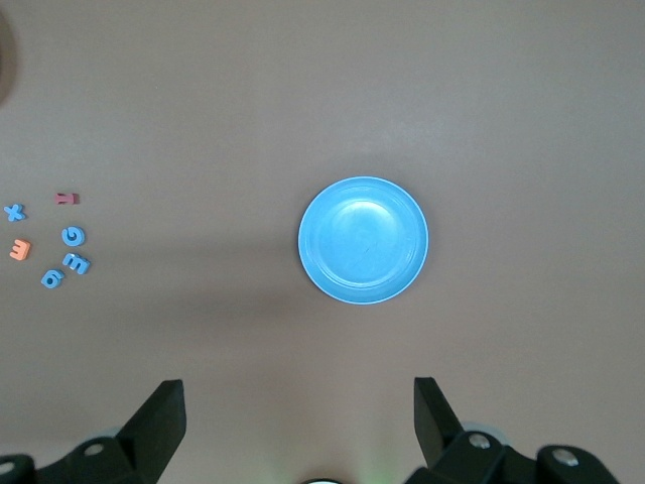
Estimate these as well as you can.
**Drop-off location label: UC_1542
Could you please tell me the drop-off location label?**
UC_1542

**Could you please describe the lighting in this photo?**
The lighting is soft and a little dim, with a bright reflection on the shiny surface of the round object.

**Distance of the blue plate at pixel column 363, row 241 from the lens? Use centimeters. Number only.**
61.5

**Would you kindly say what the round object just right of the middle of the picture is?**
It is a blue plate.

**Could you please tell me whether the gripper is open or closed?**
It is open.

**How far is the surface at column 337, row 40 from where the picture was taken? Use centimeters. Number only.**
57.1

